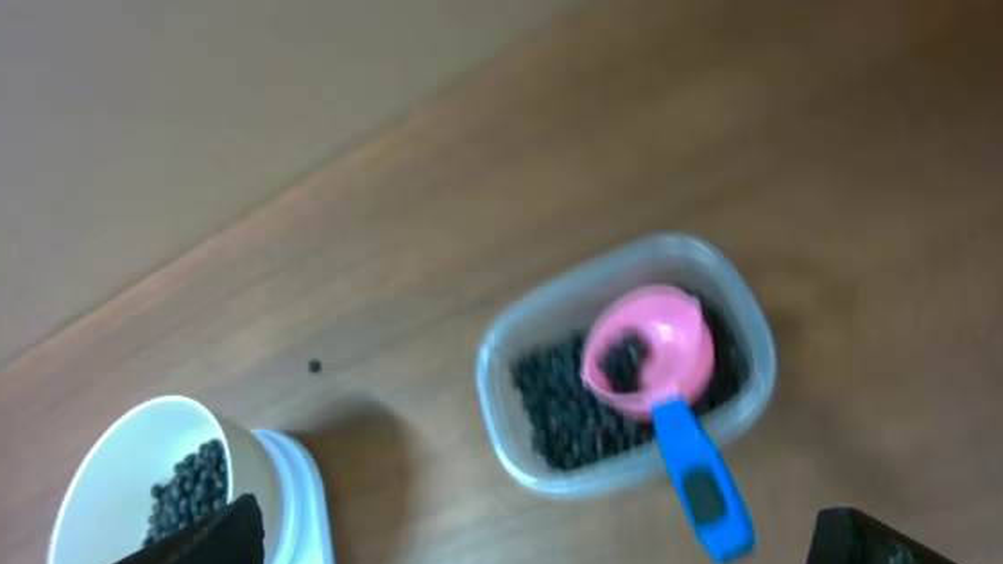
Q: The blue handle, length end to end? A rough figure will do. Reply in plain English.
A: It measures roughly 3 inches.
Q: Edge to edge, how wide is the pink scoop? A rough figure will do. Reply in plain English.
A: Maybe 3 inches.
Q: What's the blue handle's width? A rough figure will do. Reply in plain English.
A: About 1 inch.
